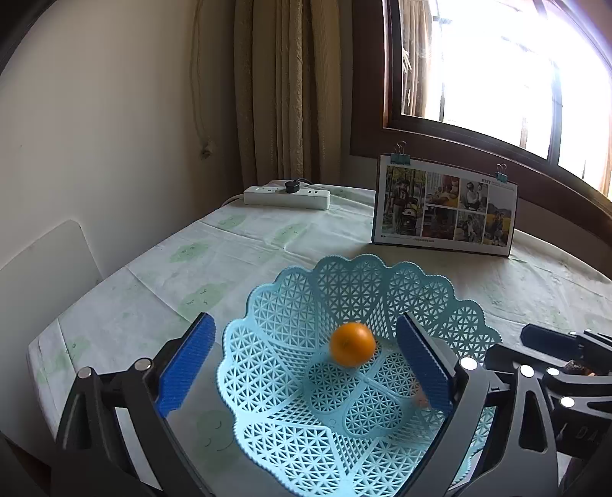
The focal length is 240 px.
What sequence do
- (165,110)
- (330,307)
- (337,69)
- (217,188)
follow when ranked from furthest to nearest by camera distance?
1. (217,188)
2. (337,69)
3. (165,110)
4. (330,307)

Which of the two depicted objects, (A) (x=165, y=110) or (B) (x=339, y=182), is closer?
(A) (x=165, y=110)

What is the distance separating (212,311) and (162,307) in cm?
6.9

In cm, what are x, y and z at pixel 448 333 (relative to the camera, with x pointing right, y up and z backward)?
(13.6, -7.8, -18.3)

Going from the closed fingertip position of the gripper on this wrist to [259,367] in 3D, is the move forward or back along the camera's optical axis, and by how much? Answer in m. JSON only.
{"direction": "forward", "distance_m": 0.033}

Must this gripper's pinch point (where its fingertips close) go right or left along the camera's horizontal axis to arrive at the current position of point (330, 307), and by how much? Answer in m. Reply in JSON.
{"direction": "right", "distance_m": 0.026}

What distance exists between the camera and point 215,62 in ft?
1.857

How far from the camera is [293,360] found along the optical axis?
18.9 centimetres

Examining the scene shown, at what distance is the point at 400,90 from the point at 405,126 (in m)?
0.150

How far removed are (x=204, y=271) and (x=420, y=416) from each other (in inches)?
11.91

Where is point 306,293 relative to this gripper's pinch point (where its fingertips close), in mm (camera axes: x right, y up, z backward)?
(3, -6, -91)

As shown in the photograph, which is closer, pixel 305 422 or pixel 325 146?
pixel 305 422

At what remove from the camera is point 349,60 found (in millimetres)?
612

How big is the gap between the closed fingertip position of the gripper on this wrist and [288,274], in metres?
0.085

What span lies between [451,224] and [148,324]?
1.515 ft

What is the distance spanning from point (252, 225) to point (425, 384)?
0.381 meters

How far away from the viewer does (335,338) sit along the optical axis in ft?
0.571

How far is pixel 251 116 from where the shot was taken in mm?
709

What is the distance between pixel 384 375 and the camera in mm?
175

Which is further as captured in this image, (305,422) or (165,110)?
(165,110)

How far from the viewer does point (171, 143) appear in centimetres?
58.0

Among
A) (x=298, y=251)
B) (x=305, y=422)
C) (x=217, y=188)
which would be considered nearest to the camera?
(x=305, y=422)

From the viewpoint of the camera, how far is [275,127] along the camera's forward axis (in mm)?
712

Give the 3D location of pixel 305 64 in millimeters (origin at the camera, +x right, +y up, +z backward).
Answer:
(3, 586, -572)

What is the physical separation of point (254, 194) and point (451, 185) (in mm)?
392

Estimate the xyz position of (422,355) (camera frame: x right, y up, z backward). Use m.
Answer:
(0.049, -0.043, -0.082)

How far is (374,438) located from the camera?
0.423ft
